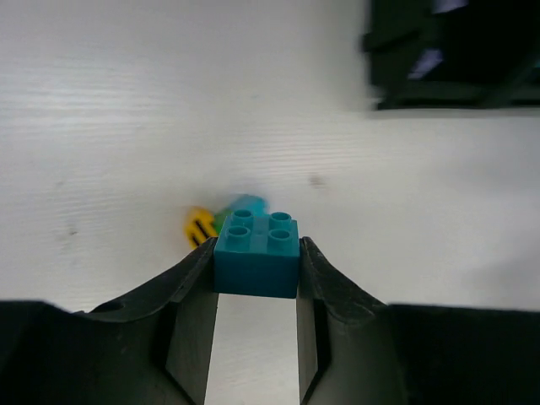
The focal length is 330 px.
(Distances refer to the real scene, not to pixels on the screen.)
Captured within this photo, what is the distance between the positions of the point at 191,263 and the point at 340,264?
209 mm

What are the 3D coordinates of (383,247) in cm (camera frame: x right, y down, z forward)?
(10.9, 3.7, 30.7)

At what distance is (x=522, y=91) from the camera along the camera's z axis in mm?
272

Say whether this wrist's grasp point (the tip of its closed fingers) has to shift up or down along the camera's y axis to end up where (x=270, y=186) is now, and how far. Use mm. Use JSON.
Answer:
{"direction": "up", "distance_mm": 33}

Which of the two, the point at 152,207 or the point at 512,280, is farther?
the point at 512,280

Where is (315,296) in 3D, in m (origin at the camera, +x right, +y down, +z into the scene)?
(0.012, 0.022, 0.082)

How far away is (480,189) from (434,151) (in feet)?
0.247

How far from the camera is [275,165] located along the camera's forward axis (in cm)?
25.9

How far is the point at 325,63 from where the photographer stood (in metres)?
0.258

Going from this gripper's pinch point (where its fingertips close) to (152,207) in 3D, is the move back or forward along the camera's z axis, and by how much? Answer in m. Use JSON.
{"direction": "forward", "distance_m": 0.086}

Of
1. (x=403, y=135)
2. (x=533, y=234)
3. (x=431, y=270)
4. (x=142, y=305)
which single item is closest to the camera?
(x=142, y=305)

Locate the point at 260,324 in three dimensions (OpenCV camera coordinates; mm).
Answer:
(-5, 99, 280)

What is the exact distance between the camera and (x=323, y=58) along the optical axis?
25.7cm

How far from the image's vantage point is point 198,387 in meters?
0.100

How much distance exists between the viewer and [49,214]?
0.707 ft

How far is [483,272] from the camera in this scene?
0.355 m

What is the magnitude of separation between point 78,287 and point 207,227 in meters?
0.103

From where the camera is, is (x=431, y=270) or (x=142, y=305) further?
(x=431, y=270)

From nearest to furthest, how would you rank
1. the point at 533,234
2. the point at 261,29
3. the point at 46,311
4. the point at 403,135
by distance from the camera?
the point at 46,311 < the point at 261,29 < the point at 403,135 < the point at 533,234

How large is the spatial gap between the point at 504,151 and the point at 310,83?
0.227 metres

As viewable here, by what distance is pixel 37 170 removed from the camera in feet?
0.686

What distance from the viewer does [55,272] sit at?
22.3 cm

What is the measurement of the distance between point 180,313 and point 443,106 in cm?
27.4

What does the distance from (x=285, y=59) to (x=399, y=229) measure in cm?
18.3

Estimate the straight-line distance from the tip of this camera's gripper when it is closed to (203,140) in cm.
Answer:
11.8

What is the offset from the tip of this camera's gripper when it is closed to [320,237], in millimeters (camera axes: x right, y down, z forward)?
(51, 9, 134)

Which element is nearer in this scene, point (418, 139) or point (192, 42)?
point (192, 42)
